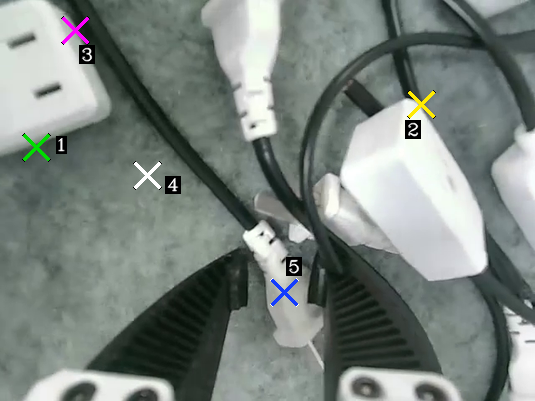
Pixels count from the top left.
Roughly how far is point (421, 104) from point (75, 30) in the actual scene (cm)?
10.8

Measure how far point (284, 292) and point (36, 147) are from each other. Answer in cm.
8.7

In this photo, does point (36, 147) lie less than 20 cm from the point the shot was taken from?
yep

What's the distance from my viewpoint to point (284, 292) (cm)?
12.2

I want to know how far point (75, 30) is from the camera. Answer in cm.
10.7

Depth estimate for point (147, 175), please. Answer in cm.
11.9

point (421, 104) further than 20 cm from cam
nope

